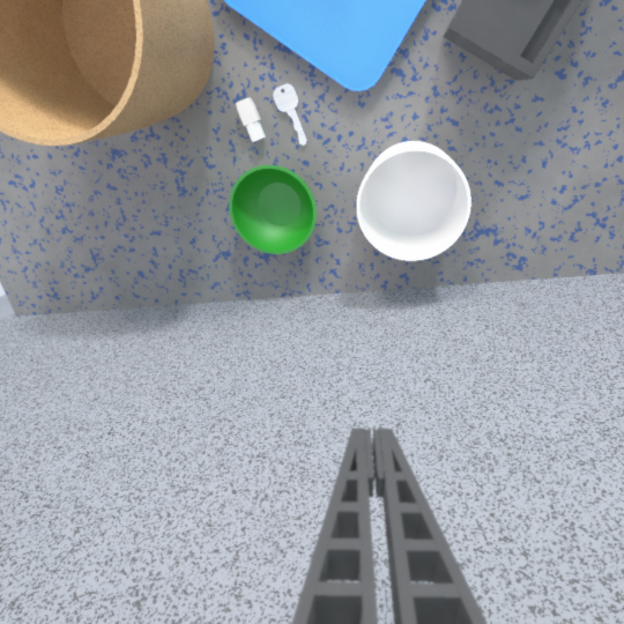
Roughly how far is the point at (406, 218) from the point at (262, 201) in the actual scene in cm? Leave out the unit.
14
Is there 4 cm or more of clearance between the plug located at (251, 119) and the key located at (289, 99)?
No.
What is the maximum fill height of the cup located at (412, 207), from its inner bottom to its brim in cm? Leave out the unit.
7
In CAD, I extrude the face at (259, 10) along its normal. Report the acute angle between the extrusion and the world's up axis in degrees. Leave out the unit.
0
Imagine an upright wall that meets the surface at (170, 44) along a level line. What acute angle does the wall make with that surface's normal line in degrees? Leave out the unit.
88
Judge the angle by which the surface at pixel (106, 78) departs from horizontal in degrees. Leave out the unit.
0
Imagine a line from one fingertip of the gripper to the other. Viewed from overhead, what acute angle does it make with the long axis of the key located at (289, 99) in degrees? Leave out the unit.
68
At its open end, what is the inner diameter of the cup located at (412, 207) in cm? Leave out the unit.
9
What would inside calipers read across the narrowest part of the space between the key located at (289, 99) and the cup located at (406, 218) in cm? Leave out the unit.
7
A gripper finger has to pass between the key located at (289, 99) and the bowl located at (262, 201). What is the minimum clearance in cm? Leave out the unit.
3
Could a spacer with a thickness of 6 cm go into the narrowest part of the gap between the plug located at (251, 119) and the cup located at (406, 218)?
Yes.
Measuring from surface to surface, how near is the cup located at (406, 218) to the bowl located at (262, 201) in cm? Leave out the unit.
4
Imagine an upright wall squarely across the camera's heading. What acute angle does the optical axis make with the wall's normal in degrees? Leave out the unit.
62
